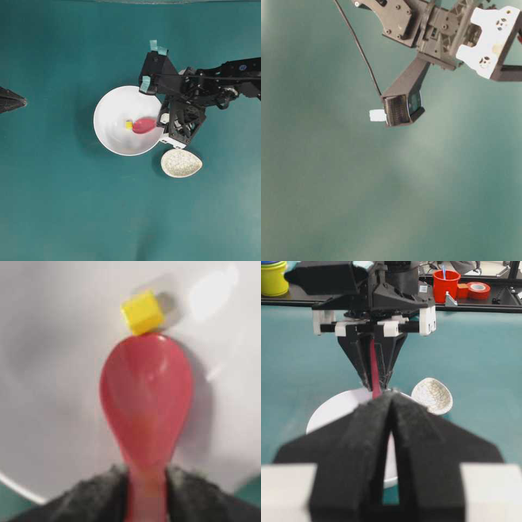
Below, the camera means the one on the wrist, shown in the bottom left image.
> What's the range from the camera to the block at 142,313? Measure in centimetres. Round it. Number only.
20
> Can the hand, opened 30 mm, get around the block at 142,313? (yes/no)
Yes.
